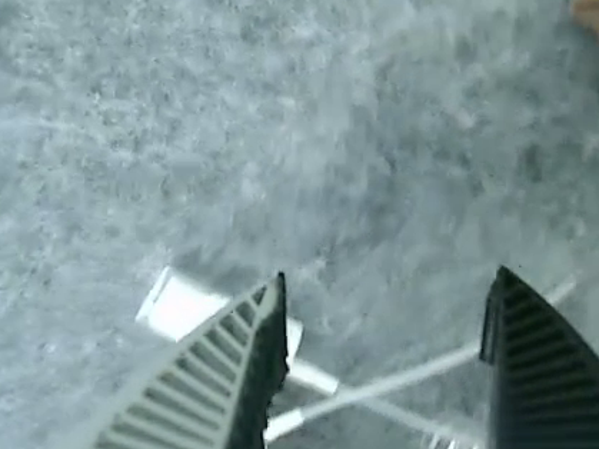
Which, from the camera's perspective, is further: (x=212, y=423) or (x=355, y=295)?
(x=355, y=295)

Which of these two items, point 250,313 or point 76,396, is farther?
point 76,396

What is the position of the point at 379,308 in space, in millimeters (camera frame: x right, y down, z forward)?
(22, 23, 178)

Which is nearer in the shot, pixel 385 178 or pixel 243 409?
pixel 243 409

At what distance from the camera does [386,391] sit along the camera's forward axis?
186 mm

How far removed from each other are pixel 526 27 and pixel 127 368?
0.456 feet

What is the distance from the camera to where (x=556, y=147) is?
0.536 feet

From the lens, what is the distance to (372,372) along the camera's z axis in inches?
7.24

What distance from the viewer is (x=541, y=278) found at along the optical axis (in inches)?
6.85

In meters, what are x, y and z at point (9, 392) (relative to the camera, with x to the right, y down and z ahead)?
(-0.080, 0.046, 0.187)

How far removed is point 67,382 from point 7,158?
0.063m

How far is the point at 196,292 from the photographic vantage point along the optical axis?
0.178m

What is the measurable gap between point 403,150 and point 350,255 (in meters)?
0.032

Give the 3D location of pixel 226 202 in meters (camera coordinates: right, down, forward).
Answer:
(-0.019, -0.006, 0.171)

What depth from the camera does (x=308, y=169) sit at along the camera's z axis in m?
0.168

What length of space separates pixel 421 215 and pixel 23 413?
0.124 metres

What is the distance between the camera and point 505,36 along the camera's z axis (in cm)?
15.6

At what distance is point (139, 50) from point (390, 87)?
2.43 inches

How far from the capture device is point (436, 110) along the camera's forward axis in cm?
16.2

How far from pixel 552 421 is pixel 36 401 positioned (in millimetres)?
149

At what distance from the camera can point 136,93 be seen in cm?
16.3
